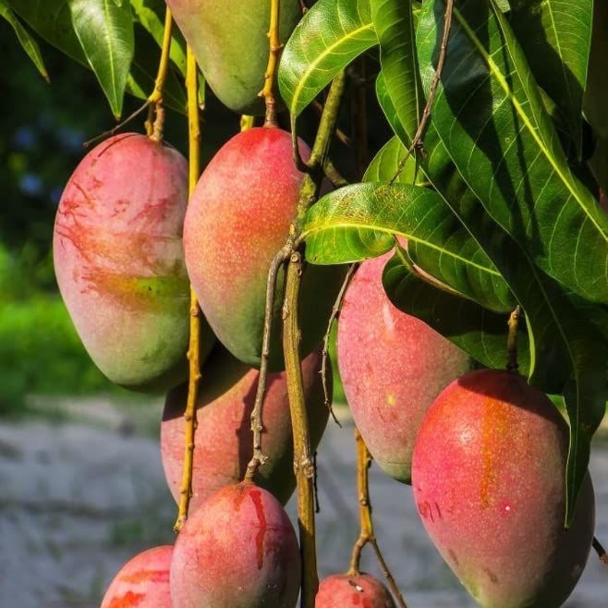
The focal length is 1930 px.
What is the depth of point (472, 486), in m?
0.82
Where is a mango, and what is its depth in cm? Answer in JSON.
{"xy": [128, 260], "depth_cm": 97.2}
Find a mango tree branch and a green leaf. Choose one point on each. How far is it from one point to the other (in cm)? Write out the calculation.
Mango tree branch: at (192, 309), depth ≈ 95.0 cm
Green leaf: at (410, 220), depth ≈ 79.6 cm
Difference in the image plane ≈ 10.5 cm
Depth difference = 95.0 - 79.6 = 15.4 cm
Total distance = √(difference in the image plane² + depth difference²) = √(10.5² + 15.4²) = 18.6 cm
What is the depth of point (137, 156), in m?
0.99
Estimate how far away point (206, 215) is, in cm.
89.3
